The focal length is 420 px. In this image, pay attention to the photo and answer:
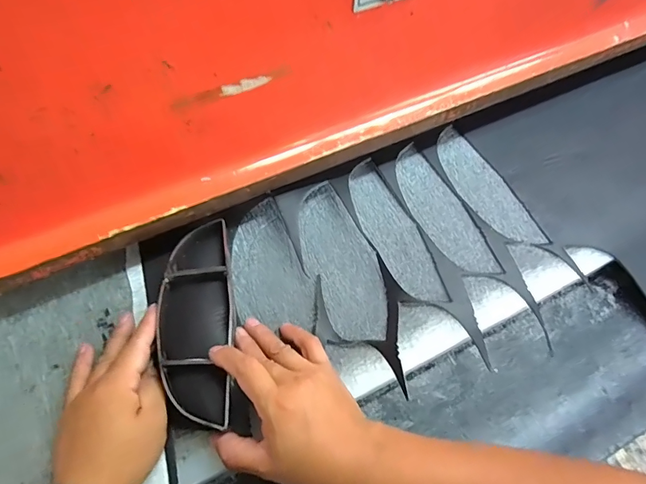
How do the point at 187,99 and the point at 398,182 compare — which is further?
the point at 398,182

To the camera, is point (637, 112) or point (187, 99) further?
point (637, 112)

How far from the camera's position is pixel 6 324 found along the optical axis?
1.254ft

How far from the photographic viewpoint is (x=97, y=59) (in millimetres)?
262

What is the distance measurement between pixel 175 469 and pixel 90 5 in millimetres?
332

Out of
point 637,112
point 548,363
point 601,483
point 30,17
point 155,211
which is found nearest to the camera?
point 30,17

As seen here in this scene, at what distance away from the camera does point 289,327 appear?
0.386 m

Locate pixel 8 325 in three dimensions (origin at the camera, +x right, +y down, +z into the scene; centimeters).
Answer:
(-28.7, 7.6, 38.2)

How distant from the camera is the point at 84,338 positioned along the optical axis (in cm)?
37.8

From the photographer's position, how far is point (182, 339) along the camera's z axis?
0.370m

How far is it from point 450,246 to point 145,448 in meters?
0.335

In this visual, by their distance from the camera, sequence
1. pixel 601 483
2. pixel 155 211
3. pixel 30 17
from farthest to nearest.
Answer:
pixel 155 211 → pixel 601 483 → pixel 30 17

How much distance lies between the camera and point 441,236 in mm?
455

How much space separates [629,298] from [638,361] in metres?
0.070

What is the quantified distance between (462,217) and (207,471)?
1.152 feet

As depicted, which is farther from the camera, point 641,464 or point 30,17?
point 641,464

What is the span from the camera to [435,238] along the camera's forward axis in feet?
1.486

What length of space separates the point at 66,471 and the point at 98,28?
0.946 ft

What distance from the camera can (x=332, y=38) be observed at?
33.6cm

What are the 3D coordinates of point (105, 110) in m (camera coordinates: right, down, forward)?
(-0.150, -0.090, 0.288)

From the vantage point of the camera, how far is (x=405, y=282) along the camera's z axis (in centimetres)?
42.5

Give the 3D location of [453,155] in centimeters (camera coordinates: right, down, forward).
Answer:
(15.9, -10.5, 51.0)

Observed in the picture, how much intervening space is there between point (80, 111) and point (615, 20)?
580 mm
